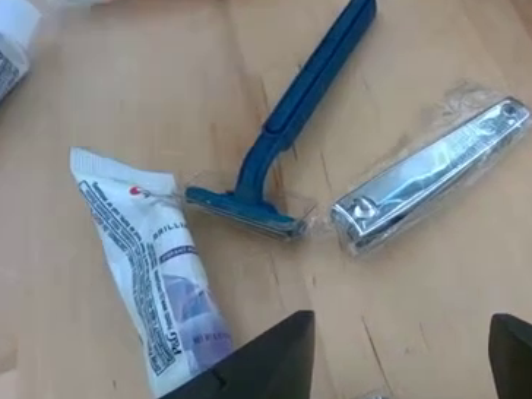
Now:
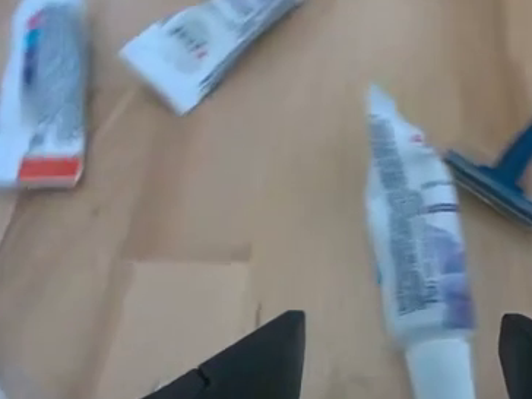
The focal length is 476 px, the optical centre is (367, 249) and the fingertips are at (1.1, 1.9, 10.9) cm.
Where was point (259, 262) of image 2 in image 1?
[28, 363]
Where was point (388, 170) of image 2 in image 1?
[117, 231]
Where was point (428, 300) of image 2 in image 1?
[175, 352]
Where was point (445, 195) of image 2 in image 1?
[175, 239]
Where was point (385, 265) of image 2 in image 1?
[139, 328]
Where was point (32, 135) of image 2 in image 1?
out of view
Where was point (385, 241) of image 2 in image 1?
[133, 304]
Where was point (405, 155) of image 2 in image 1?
[128, 211]
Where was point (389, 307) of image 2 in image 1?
[149, 371]
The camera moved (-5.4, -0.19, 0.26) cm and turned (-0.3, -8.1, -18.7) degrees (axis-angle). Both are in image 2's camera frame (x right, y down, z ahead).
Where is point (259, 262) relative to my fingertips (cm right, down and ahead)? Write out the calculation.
Match in image 1: (28, 363)
Lens distortion: small
With the camera's turn undone = (28, 363) rotated by (0.3, 8.1, 18.7) degrees = (104, 256)
Shift in x = 104 - 259 = -155 px
Pixels from centre = 104 - 367 = -263 px
Depth = (focal length · move right - pixels from centre · move ahead) / shift = (476 · (-5.4) - (-263) · 0.26) / (-155) = (-2570.4 - (-68.38)) / (-155) = -2502.02 / (-155) = 16.1 cm
Right of the camera = (x - centre x) · depth / focal length = (259 - 367) · 16.1 / 476 = -3.7 cm
Down from the camera = (y - centre y) · depth / focal length = (262 - 249) · 16.1 / 476 = 0.4 cm
Offset = (right, down, depth) - fingertips = (-3.7, 0.4, 16.1) - (1.1, 1.9, 10.9) = (-4.8, -1.5, 5.2) cm
Between the fingers? no
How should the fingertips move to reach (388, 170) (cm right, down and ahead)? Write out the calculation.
Match in image 1: (117, 231)
Lens distortion: small
With the camera's turn undone = (117, 231) rotated by (0.3, 8.1, 18.7) degrees = (214, 166)
Shift in x = 214 - 388 = -174 px
Pixels from centre = 214 - 367 = -153 px
Depth = (focal length · move right - pixels from centre · move ahead) / shift = (476 · (-5.4) - (-153) · 0.26) / (-174) = (-2570.4 - (-39.78)) / (-174) = -2530.62 / (-174) = 14.5 cm
Right of the camera = (x - centre x) · depth / focal length = (388 - 367) · 14.5 / 476 = 0.6 cm
Down from the camera = (y - centre y) · depth / focal length = (170 - 249) · 14.5 / 476 = -2.4 cm
Offset = (right, down, depth) - fingertips = (0.6, -2.4, 14.5) - (1.1, 1.9, 10.9) = (-0.5, -4.3, 3.6) cm
Between the fingers? no
